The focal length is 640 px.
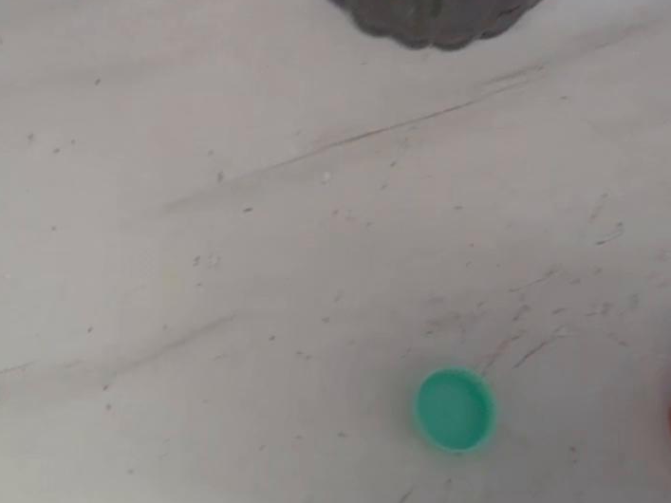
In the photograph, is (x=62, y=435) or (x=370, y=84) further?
(x=370, y=84)

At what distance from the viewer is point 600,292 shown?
24.9cm

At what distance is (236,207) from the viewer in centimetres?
24.7

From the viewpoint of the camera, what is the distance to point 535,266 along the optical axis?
0.251 metres

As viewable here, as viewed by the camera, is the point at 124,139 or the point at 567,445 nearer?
the point at 567,445

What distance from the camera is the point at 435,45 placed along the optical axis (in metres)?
0.272

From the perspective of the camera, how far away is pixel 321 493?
0.214 meters

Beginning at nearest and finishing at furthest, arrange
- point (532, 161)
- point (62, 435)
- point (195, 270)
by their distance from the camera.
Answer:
point (62, 435)
point (195, 270)
point (532, 161)

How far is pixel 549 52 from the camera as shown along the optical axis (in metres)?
0.284

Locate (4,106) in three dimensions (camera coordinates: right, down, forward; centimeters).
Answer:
(-14.1, -5.8, 25.3)

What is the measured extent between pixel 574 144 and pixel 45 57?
0.219 meters

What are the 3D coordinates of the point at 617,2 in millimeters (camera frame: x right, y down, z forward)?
(110, -94, 295)

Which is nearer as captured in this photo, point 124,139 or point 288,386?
point 288,386

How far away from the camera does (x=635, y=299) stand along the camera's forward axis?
0.820 feet

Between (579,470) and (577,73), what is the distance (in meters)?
0.144

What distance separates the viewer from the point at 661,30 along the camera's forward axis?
11.47 inches

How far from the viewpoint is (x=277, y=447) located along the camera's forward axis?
0.217 m

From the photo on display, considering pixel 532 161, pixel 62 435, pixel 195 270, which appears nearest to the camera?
pixel 62 435

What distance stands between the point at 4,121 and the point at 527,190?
211 millimetres

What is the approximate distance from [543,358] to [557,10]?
0.138 m

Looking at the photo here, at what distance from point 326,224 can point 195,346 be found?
0.066m

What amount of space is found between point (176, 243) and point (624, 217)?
0.544 feet

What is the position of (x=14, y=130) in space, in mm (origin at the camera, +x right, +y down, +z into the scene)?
(-135, -48, 249)
